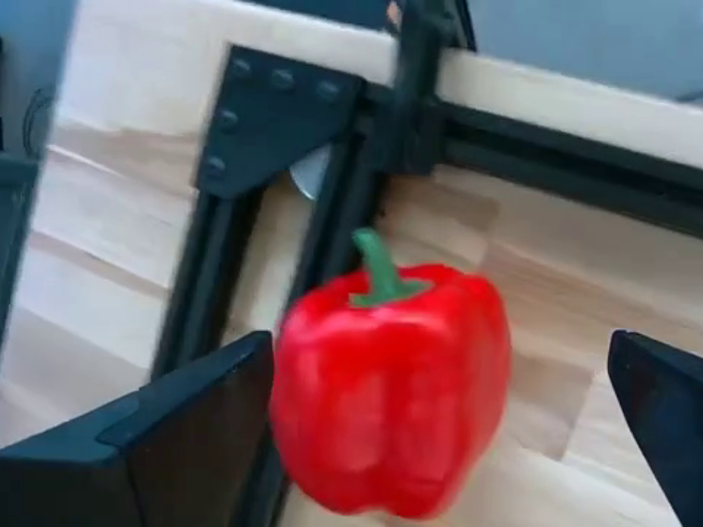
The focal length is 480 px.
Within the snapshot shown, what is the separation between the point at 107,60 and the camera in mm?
255

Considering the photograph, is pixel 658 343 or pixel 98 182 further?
pixel 98 182

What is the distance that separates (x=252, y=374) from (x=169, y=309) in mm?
143

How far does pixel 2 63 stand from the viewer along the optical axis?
1167 millimetres

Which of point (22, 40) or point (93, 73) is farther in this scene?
point (22, 40)

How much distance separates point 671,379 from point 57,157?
0.298m

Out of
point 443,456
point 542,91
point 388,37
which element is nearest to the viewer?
point 443,456

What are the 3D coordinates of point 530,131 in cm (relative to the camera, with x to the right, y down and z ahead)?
(6.4, -4.7, 16.2)

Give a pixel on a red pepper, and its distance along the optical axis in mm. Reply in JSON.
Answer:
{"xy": [390, 387], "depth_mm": 130}

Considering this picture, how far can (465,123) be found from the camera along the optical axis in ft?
0.558

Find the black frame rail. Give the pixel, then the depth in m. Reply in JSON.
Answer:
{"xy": [330, 223], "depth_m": 0.194}

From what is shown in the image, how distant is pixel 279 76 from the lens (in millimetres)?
193

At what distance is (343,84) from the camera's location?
183 mm

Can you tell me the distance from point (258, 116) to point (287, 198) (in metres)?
0.037

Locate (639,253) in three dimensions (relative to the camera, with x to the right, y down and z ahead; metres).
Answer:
(0.105, -0.004, 0.162)

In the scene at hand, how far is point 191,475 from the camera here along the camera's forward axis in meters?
0.075

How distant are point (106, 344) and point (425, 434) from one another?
199 mm

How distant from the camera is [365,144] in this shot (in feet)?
0.605

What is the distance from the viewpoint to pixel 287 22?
0.691 ft
